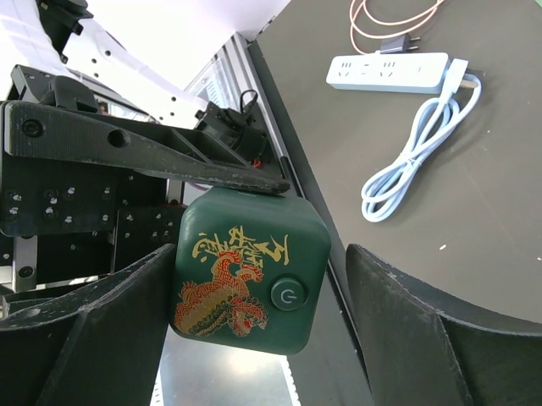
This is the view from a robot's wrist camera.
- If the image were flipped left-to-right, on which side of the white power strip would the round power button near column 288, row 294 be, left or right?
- right
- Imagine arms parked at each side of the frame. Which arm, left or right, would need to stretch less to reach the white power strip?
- right
